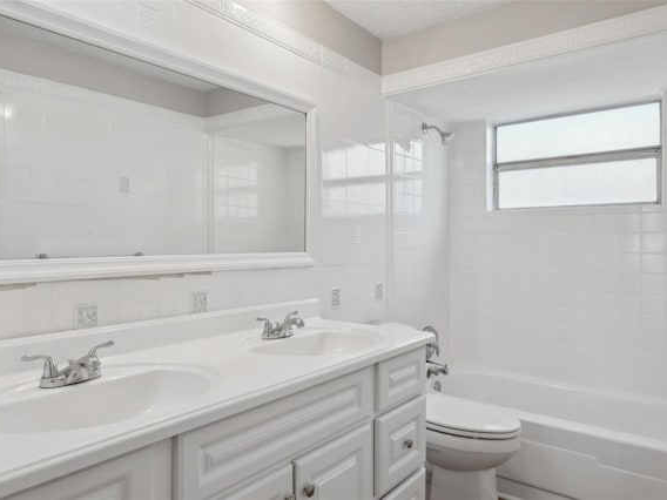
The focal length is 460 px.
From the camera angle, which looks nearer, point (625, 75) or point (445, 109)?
point (625, 75)

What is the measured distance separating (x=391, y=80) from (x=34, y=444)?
2427 mm

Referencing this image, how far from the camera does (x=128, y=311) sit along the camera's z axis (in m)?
1.40

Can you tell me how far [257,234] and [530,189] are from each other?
2118 mm

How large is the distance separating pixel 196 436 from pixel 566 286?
266cm

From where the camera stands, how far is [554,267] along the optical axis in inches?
116

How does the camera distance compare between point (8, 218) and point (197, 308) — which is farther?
point (197, 308)

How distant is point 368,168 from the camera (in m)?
2.49

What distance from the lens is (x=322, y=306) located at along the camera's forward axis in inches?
86.2

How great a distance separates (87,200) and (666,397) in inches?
119

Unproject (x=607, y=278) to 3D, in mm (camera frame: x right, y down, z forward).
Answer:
(1649, 174, 2764)

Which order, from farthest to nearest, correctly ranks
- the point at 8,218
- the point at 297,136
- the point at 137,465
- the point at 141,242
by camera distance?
the point at 297,136
the point at 141,242
the point at 8,218
the point at 137,465

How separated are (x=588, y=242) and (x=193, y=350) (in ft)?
8.13

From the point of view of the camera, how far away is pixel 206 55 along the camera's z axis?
167cm

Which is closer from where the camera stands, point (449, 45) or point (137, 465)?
point (137, 465)

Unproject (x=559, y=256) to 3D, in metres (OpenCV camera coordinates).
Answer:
(1.44, 0.04, 2.93)

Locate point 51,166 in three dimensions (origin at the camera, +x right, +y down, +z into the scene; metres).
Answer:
(-0.77, -0.23, 1.25)

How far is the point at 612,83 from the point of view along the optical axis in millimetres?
2453

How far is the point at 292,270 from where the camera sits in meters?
2.03

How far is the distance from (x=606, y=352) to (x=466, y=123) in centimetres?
174

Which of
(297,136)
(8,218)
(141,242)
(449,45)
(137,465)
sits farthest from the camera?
(449,45)

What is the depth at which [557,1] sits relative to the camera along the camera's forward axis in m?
2.11

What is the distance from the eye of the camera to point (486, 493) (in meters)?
2.04
